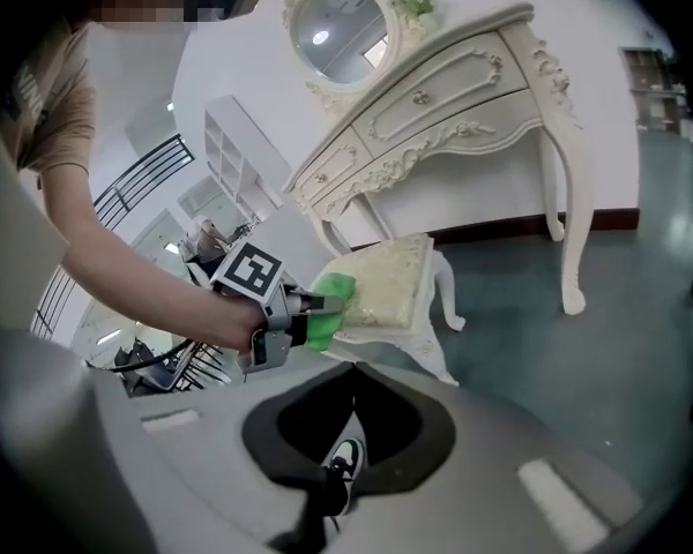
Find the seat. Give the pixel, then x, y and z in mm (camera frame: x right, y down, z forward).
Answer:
(387, 281), at (74, 7, 308)

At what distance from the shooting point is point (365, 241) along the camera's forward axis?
1455 millimetres

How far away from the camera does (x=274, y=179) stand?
124.3 cm

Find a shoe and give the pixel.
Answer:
[344,456]

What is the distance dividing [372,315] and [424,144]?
1.299ft

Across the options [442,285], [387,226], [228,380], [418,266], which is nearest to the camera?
[418,266]

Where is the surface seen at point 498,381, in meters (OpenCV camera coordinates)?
(0.432, 0.303, 0.354)

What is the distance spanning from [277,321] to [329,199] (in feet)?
1.858

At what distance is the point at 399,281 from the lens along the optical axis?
0.293m

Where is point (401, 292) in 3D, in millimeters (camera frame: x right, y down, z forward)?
(89, 26, 275)

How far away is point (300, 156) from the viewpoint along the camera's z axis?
1126 millimetres

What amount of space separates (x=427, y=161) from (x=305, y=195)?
601mm

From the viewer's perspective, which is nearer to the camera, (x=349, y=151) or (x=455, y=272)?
(x=349, y=151)

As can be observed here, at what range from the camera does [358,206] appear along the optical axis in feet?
3.407

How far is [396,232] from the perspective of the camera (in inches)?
45.61

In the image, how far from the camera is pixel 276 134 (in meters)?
1.079

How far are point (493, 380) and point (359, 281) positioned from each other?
0.493 m

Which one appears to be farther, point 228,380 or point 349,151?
point 228,380

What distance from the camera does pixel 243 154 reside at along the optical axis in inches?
42.99

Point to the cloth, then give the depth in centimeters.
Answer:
(335,283), 31.8 centimeters
